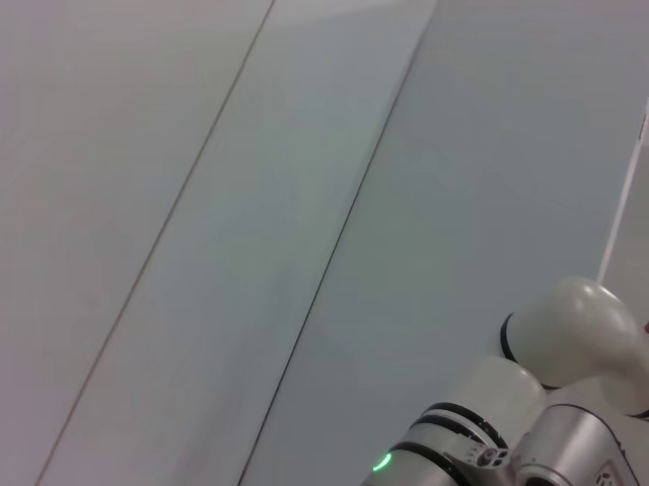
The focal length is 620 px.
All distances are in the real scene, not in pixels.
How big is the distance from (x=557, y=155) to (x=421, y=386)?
15.95 inches

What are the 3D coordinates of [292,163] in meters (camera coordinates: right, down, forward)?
(-0.035, -0.114, 0.849)

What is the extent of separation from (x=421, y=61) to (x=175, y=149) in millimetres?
588

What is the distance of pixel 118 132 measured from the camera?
1.914ft

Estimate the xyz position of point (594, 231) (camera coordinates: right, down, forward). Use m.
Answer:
(0.395, -0.021, 0.889)

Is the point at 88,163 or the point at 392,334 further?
the point at 392,334

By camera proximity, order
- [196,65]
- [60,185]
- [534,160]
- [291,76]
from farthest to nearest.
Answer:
[534,160]
[291,76]
[196,65]
[60,185]

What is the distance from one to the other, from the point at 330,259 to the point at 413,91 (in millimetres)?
329

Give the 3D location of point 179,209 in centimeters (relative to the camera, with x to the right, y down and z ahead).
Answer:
(-15.1, -4.0, 67.9)

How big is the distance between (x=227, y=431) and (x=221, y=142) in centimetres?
41.2

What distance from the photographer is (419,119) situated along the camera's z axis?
1.046 meters

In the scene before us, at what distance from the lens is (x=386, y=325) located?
3.091ft

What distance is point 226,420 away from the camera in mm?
859

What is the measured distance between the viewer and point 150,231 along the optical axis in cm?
64.8

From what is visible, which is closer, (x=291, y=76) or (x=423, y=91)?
(x=291, y=76)

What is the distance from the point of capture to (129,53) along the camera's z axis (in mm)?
576

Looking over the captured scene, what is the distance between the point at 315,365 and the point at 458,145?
0.422 meters

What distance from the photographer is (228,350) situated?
0.822m

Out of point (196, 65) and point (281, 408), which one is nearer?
point (196, 65)

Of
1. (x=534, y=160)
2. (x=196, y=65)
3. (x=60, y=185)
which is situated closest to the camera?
(x=60, y=185)

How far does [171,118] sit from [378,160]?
481mm

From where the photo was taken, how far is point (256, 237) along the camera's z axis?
81.6 centimetres

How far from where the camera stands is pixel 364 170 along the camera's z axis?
1.042 meters
